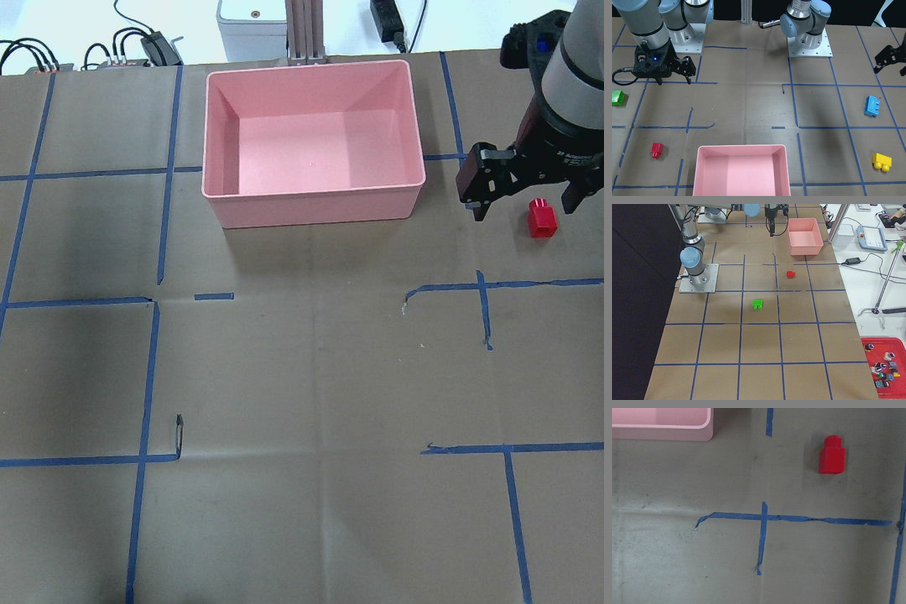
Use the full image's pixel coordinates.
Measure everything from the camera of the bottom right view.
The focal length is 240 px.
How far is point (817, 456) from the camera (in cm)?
40.4
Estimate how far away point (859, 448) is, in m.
0.403
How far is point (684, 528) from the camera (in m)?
0.415
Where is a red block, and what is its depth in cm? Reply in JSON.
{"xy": [832, 455], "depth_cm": 37.2}
